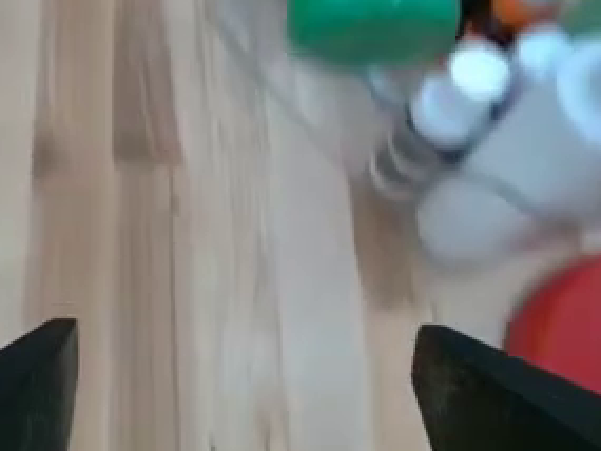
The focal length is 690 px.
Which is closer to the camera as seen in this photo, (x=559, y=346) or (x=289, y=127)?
(x=559, y=346)

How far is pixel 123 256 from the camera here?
349 millimetres

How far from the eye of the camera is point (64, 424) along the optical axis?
0.094 metres

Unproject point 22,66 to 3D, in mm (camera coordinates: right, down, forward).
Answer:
(-160, -92, 375)

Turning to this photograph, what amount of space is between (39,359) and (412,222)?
32.6 centimetres

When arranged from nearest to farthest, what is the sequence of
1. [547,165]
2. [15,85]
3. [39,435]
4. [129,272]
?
[39,435], [547,165], [129,272], [15,85]

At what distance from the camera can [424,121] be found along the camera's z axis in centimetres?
32.8

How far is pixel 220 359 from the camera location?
34.2 cm

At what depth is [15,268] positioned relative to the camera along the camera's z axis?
0.333 meters

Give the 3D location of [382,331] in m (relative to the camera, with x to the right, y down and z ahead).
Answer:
(0.041, 0.055, 0.367)

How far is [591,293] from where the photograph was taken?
1.215 ft

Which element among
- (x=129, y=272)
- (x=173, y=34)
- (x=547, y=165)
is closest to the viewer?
(x=547, y=165)

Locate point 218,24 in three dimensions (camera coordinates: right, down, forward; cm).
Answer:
(-5.1, -12.2, 41.3)

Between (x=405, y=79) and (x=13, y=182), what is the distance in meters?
0.238

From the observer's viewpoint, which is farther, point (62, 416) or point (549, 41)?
point (549, 41)

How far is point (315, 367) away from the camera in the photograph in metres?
0.352

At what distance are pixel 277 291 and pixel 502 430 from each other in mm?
278

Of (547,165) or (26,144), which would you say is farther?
(26,144)

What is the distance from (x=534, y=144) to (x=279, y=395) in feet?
0.541

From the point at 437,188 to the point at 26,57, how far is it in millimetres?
240

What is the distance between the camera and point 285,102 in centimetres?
40.4

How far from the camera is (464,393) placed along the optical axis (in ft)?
0.311

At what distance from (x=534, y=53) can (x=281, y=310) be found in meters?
0.168
